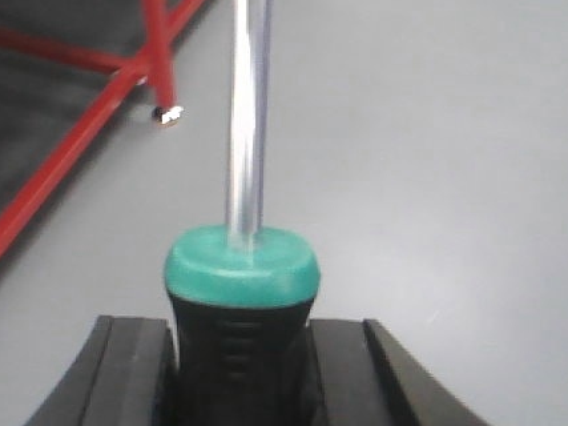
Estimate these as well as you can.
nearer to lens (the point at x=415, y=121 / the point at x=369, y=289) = The point at x=369, y=289
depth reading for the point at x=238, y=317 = 0.3 feet
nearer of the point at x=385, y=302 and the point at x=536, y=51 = The point at x=385, y=302
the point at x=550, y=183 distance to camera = 5.4 feet
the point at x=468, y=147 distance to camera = 5.6 feet
